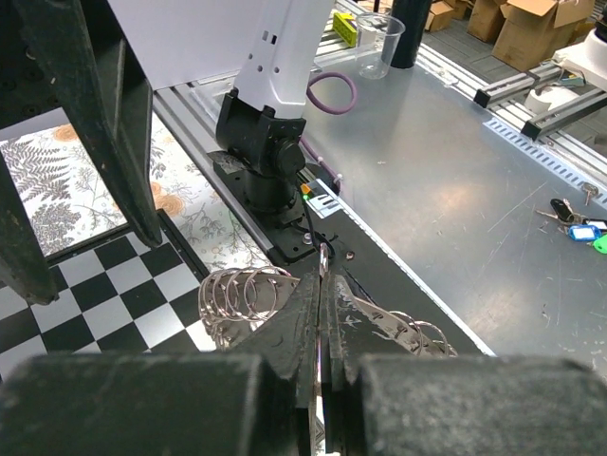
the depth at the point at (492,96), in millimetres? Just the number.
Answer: 729
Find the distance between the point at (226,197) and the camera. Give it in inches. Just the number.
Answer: 21.4
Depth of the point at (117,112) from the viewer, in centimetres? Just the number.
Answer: 13.9
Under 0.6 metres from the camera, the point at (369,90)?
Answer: No
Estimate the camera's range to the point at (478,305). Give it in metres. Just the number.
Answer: 0.455
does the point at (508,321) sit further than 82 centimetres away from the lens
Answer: No
